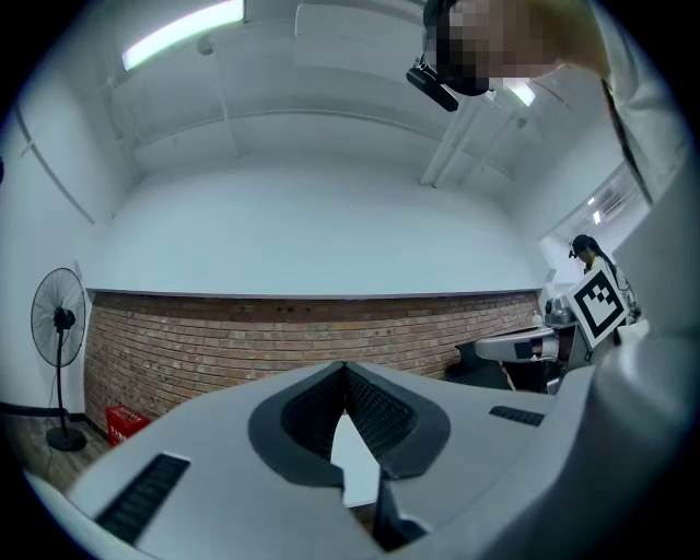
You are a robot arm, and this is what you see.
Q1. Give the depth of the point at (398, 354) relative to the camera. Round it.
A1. 106 cm

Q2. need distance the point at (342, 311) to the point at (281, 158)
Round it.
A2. 180 cm

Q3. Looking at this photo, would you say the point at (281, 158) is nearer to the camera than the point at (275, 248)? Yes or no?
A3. no

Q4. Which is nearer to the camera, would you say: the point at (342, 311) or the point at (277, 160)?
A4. the point at (342, 311)

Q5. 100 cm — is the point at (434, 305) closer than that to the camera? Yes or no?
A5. no

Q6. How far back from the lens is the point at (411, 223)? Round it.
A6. 144 cm

